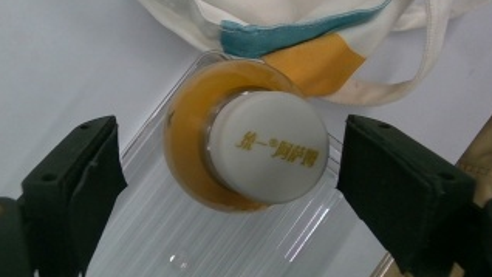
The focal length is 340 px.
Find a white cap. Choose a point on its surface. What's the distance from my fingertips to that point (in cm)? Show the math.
Where the fingertips would meet: pixel (226, 138), depth ≈ 11.4 cm
White cap: pixel (266, 140), depth ≈ 8.4 cm
Ahead = object depth - fingertip depth = 8.4 - 11.4 = -3.0 cm
Right of the fingertips ≈ 0.8 cm
Down from the fingertips ≈ -0.2 cm
Distance = sqrt(ahead^2 + right^2 + down^2) = sqrt((-3.0)^2 + 0.8^2 + (-0.2)^2) = 3.1 cm
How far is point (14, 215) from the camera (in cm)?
6.3
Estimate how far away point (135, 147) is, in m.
0.25
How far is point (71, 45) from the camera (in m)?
0.24
